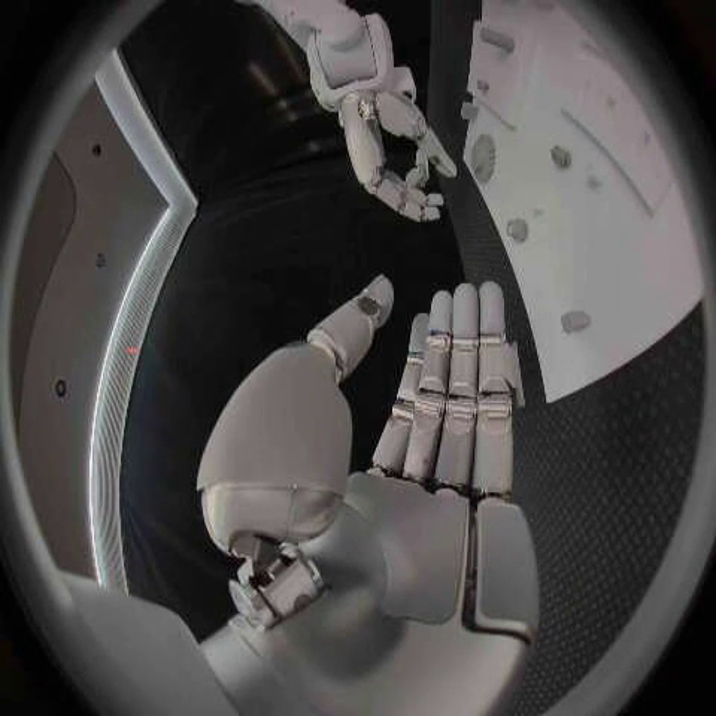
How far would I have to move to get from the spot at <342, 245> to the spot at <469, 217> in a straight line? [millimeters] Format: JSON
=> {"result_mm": 595}
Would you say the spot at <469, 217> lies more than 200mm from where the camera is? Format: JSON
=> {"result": true}
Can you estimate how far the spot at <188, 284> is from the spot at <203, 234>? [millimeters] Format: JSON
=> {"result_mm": 356}
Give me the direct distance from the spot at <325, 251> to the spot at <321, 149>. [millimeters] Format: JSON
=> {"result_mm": 771}
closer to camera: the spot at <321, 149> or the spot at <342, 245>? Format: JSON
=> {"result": "spot at <342, 245>"}
